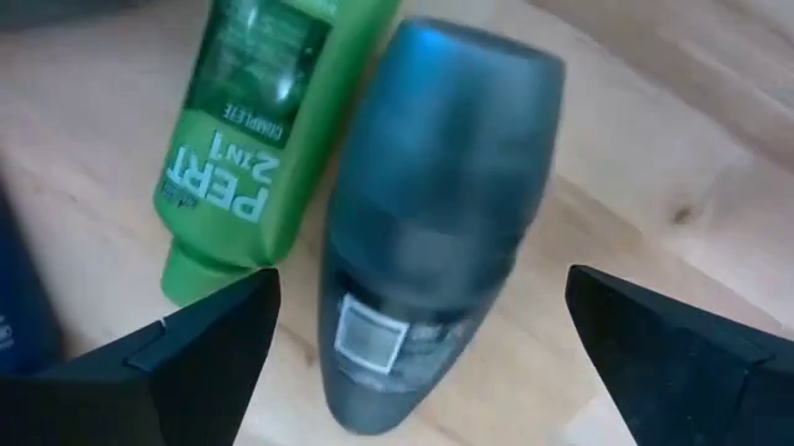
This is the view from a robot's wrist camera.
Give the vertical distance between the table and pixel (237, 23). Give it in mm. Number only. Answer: 27
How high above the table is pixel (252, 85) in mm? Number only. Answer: 28
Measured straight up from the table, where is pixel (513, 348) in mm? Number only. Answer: 0
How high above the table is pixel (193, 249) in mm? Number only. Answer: 24
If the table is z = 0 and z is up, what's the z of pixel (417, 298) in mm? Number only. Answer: 34
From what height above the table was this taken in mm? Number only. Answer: 114
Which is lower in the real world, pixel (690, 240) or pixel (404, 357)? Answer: pixel (690, 240)
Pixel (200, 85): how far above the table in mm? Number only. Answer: 27
